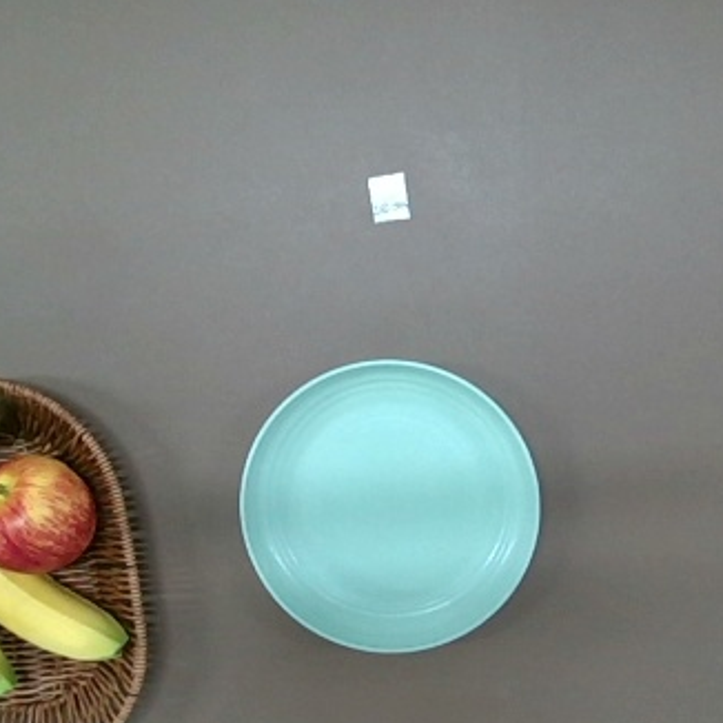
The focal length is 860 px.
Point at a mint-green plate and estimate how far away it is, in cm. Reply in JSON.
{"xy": [387, 480], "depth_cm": 58.6}
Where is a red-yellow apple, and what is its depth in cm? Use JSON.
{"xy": [27, 515], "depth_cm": 52.1}
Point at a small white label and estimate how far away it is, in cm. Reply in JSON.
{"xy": [387, 187], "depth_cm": 56.3}
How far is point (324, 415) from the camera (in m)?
0.577
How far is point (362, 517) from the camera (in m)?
0.589
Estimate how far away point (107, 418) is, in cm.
58.7
